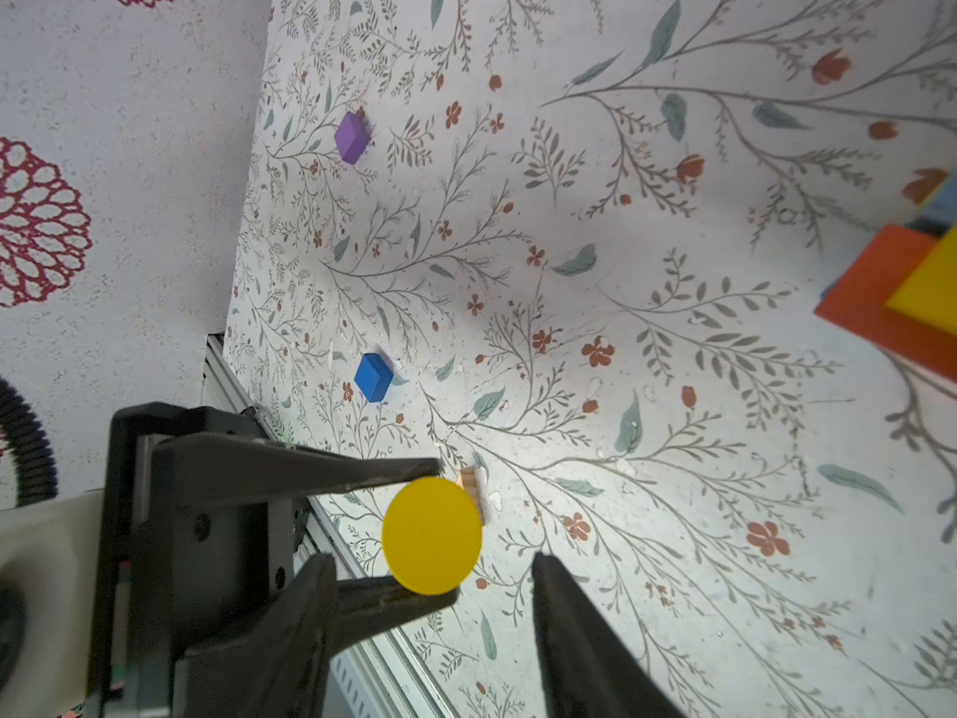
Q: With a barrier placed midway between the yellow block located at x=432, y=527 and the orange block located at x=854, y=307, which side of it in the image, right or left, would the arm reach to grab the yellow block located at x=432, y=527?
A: Left
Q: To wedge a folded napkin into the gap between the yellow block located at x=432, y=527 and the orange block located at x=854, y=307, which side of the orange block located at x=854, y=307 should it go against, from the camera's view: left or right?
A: Left
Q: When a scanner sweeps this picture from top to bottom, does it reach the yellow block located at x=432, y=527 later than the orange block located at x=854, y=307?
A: Yes
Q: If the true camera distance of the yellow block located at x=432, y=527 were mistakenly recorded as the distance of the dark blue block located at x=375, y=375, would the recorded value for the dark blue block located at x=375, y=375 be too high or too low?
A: Too low
